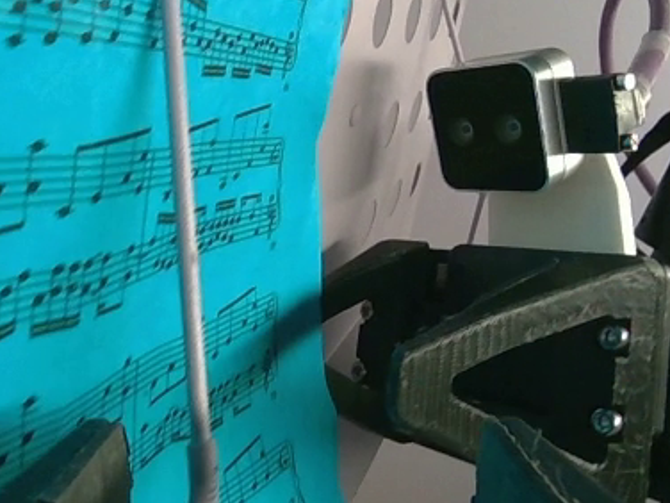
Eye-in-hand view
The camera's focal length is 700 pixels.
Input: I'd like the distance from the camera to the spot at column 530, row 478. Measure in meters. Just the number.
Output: 0.076
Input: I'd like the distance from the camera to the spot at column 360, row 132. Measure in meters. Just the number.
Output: 0.233
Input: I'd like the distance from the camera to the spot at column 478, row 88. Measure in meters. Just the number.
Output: 0.215
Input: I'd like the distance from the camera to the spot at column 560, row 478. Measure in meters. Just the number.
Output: 0.075
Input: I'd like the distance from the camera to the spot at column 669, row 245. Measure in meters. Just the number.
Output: 0.263
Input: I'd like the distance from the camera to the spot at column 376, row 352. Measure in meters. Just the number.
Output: 0.227
